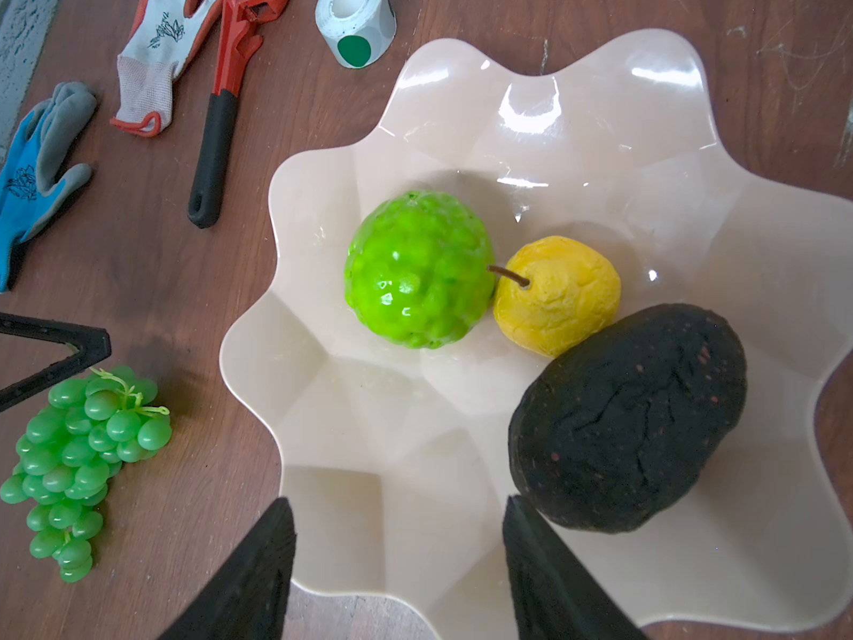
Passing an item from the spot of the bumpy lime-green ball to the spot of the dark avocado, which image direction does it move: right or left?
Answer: right
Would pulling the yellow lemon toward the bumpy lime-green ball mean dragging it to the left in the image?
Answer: yes
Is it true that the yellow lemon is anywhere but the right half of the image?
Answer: no
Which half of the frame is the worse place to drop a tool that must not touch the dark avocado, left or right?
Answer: right
